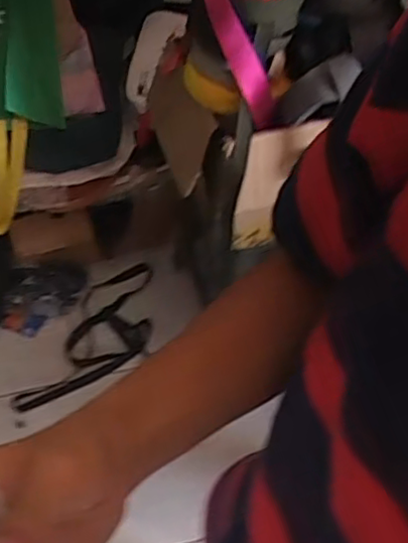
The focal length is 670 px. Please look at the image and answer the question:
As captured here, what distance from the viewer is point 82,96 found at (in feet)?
4.28

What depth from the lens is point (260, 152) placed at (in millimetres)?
1008

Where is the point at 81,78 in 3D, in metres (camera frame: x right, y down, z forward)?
(-0.249, -0.393, 1.316)

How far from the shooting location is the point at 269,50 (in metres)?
0.96

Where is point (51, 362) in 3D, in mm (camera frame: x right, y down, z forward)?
(-367, 217, 1588)

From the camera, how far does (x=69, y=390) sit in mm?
1557

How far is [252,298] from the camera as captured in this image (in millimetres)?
412

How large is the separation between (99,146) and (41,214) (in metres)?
0.20

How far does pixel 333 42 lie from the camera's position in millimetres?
993

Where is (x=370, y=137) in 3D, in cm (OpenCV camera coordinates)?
(7.1, -5.8, 29.8)

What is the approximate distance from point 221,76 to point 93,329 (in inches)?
32.41

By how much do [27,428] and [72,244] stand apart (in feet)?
1.44

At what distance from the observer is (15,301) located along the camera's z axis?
159.9 centimetres

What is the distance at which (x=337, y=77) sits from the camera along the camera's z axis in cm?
90.9

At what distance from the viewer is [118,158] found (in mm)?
1465

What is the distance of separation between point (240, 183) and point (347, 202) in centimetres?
72.4

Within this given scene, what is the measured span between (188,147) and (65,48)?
361 mm

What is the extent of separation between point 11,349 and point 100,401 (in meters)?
1.34
